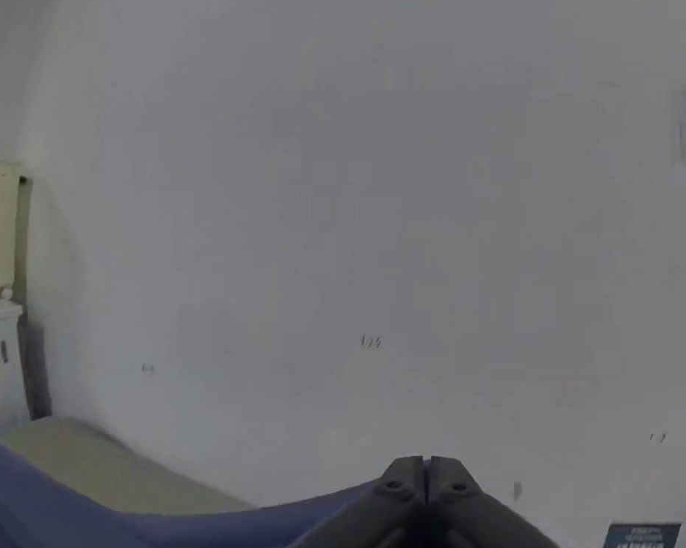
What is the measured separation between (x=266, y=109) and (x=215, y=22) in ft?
1.153

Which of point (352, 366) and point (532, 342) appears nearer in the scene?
point (532, 342)

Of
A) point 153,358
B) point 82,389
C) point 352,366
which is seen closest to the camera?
point 352,366

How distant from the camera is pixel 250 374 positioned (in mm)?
951

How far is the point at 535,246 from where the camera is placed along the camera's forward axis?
2.311 ft

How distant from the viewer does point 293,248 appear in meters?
0.895

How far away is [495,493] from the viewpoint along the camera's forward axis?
0.743 meters

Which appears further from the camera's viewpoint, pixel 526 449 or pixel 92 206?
pixel 92 206

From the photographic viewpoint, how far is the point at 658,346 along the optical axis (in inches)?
24.31

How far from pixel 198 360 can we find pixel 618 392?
94.5cm

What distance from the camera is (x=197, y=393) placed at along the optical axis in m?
1.019

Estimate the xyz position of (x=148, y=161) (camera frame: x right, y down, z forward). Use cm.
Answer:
(-54.3, -30.1, 107.1)

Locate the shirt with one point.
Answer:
[89,527]

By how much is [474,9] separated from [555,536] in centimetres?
112.9

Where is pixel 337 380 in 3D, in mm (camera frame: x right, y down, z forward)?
(-16, 221, 866)

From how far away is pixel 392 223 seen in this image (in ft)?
2.654

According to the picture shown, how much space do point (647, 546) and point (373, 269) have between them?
33.92 inches

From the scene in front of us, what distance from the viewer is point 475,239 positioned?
748 mm
